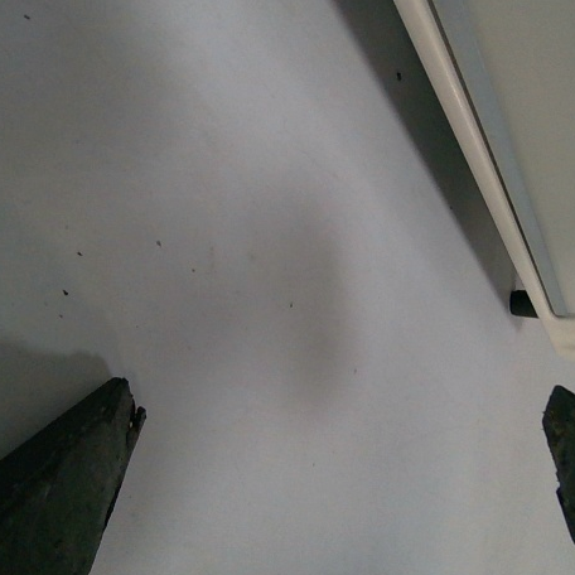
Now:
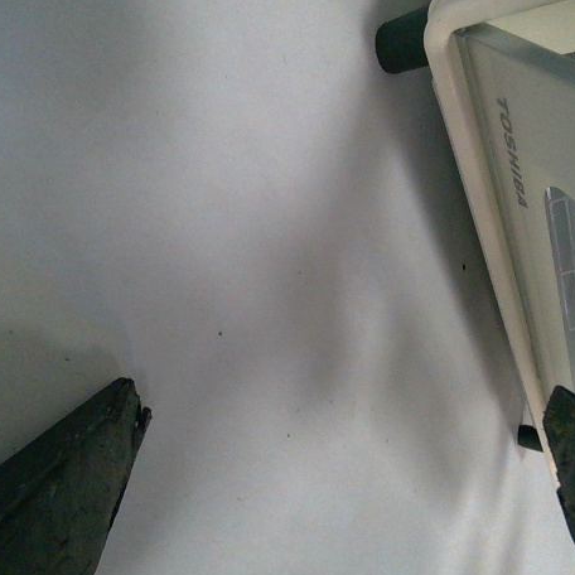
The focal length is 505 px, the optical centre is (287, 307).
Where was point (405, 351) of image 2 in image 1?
[312, 183]
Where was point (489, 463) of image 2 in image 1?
[474, 336]
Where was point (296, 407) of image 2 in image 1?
[84, 251]
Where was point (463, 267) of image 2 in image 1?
[403, 80]
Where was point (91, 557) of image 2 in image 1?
on the gripper
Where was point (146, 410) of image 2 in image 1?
on the gripper
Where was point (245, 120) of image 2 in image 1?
out of view
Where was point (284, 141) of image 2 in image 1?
out of view
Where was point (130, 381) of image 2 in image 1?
on the gripper
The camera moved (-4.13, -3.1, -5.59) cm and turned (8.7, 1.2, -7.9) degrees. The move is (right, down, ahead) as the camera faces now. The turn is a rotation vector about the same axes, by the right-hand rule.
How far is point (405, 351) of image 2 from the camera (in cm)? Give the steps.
Same point in image 1: (312, 183)
Lens distortion: small
Corrected for the turn = (312, 183) rotated by (-8.7, -1.2, 7.9) degrees = (312, 266)
Disparity in x = 312 - 405 = -93 px
Pixels from centre = 312 - 287 = 25 px
Depth = (focal length * move right - pixels from centre * move ahead) / disparity = (505 * (-4.13) - 25 * (-5.59)) / (-93) = (-2085.65 - (-139.75)) / (-93) = -1945.9 / (-93) = 20.9 cm
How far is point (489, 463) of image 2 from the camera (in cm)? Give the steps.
Same point in image 1: (474, 336)
Lens distortion: small
Corrected for the turn = (474, 336) rotated by (-8.7, -1.2, 7.9) degrees = (455, 439)
Disparity in x = 455 - 489 = -34 px
Pixels from centre = 455 - 287 = 168 px
Depth = (focal length * move right - pixels from centre * move ahead) / disparity = (505 * (-4.13) - 168 * (-5.59)) / (-34) = (-2085.65 - (-939.12)) / (-34) = -1146.53 / (-34) = 33.7 cm
